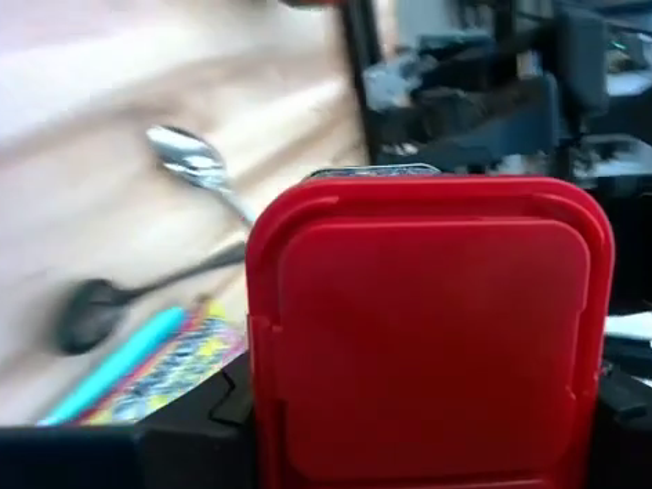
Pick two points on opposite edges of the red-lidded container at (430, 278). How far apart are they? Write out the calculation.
Physical size: about 5.2 cm
Edges: (250, 337), (601, 337)
Size in pixels = 601 - 250 = 351 px
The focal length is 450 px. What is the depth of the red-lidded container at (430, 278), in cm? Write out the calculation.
Depth = focal length * physical size / size in pixels = 450 * 5.2 / 351 = 6.7 cm
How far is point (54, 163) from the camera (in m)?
0.275
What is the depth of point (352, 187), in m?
0.062
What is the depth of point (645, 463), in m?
0.063
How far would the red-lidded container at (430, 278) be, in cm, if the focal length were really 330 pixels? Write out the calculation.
Depth = focal length * physical size / size in pixels = 330 * 5.2 / 351 = 4.9 cm
